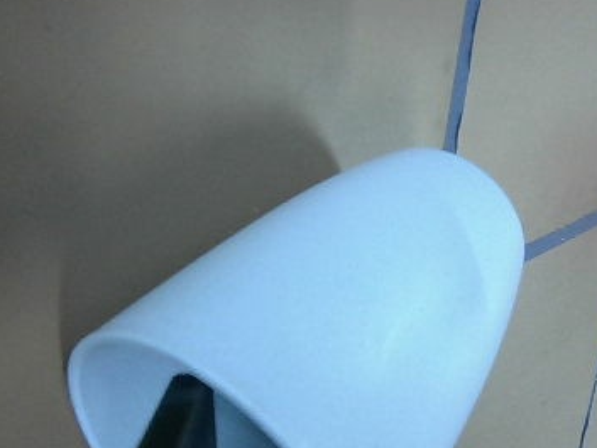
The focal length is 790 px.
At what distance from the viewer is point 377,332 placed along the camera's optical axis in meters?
0.161

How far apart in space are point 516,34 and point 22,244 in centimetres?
20.7

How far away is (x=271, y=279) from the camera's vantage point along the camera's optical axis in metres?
0.162

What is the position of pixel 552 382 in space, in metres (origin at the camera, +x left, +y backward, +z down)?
(-0.149, -0.457, 0.093)

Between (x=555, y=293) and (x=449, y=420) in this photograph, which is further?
(x=555, y=293)

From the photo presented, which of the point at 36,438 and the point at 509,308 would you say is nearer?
the point at 36,438

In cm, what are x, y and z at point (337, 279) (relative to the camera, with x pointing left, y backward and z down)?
(-0.8, -16.5, 1.2)

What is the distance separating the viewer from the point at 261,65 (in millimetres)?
202

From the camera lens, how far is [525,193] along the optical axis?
0.348 m

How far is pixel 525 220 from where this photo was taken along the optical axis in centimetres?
35.6

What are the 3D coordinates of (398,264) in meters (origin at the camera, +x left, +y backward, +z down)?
(-0.022, -0.173, 0.009)

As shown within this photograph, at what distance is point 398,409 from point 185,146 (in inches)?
3.16

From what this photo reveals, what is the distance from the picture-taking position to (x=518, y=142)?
0.328 metres

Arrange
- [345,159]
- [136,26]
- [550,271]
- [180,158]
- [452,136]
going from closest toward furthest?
[136,26]
[180,158]
[345,159]
[452,136]
[550,271]

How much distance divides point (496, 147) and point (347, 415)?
0.631 ft

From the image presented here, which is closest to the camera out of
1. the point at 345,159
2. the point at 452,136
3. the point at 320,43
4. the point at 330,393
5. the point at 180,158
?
the point at 330,393

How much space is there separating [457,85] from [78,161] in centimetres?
15.2

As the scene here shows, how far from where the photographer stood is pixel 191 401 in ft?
0.450

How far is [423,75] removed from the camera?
10.19 inches

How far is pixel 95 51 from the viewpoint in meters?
0.166

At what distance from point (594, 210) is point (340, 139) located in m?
0.243

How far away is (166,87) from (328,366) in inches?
2.95
